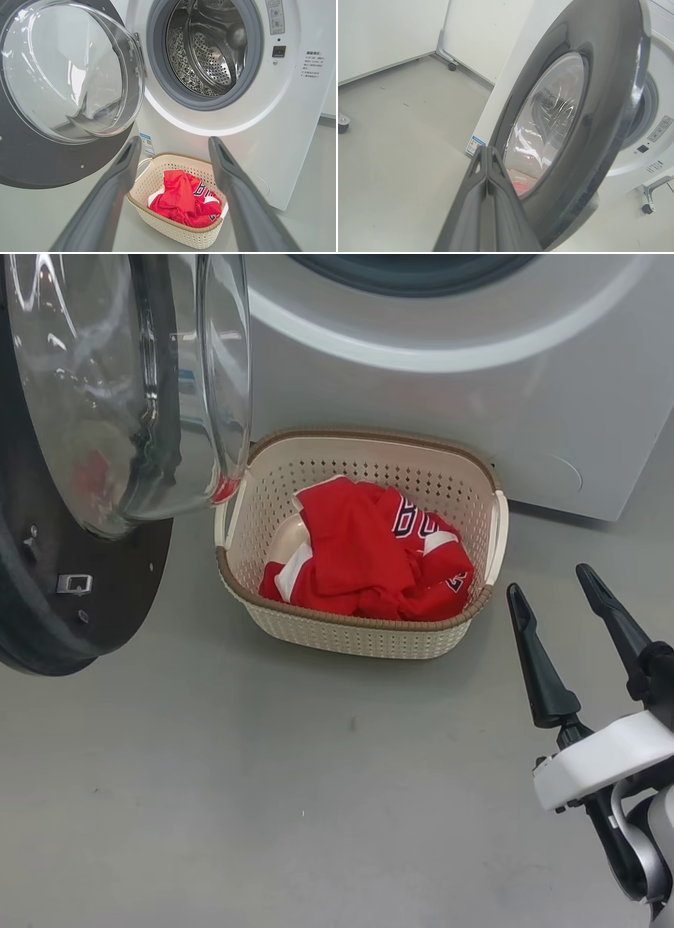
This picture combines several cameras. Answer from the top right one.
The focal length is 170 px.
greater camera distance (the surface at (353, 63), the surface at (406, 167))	the surface at (353, 63)
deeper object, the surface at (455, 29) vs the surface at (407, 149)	the surface at (455, 29)
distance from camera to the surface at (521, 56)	0.44 m
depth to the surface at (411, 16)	0.84 m
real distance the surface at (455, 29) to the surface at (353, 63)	0.62 m
